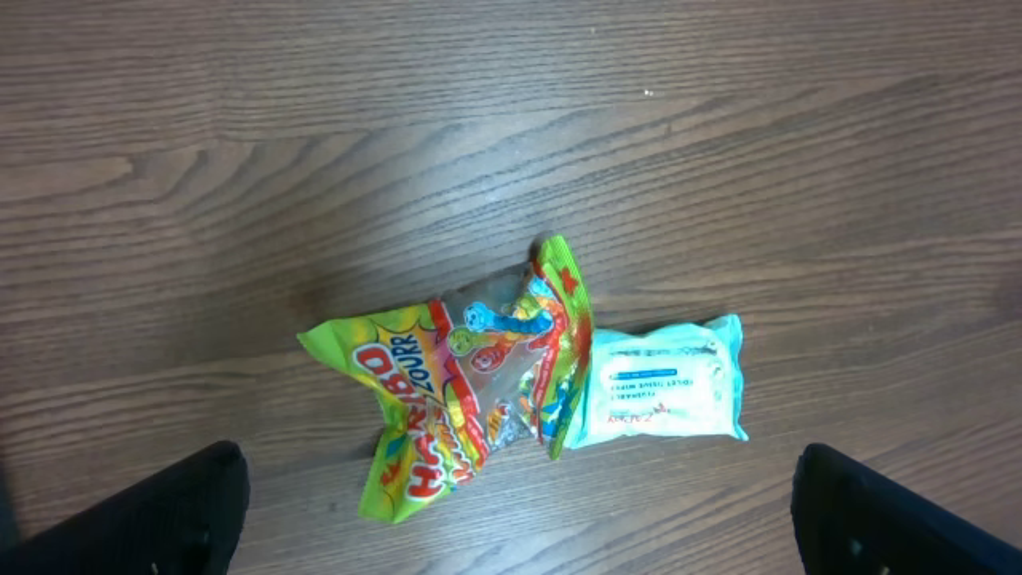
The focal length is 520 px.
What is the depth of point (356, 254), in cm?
31.7
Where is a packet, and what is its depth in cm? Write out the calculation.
Pixel: (665, 384)
Endpoints: (652, 333), (656, 435)
Apparent size = √((656 − 652)² + (435 − 333)²) = 102 px
Actual size ≈ 6.6 cm
Distance from the camera = focal length × actual size ÷ apparent size = 520 × 6.6 ÷ 102 = 33.6 cm
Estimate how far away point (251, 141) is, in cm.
29.8
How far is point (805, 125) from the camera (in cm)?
36.3
